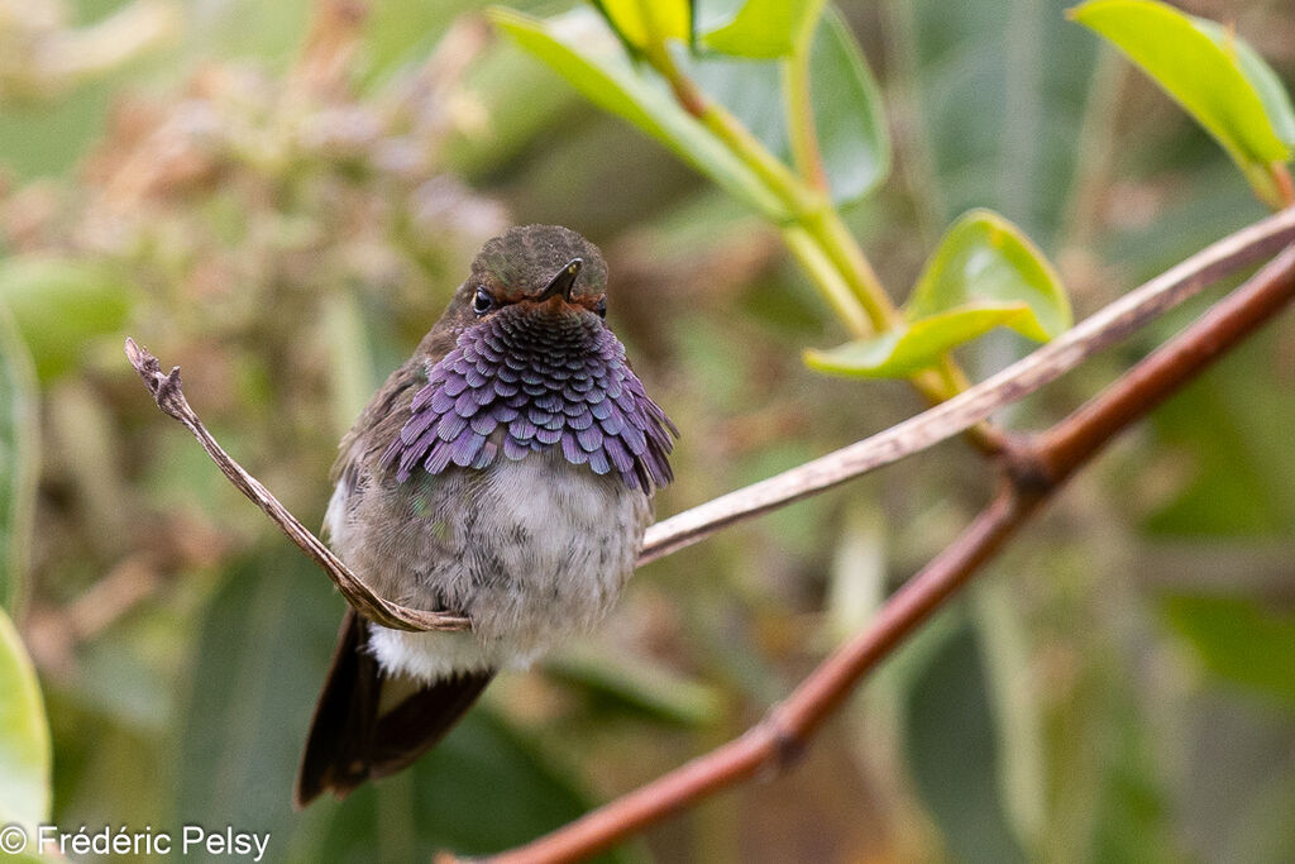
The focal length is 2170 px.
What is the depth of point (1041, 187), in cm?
29.0
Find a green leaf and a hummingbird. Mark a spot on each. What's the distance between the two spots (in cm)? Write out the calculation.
Green leaf: at (961, 301), depth ≈ 21.3 cm
Hummingbird: at (486, 500), depth ≈ 20.2 cm
Offset across the image ≈ 5.0 cm
Depth offset = 21.3 - 20.2 = 1.1 cm
Distance = sqrt(offset across the image^2 + depth offset^2) = sqrt(5.0^2 + 1.1^2) = 5.1 cm
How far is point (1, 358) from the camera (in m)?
0.25
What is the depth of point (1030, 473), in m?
0.22
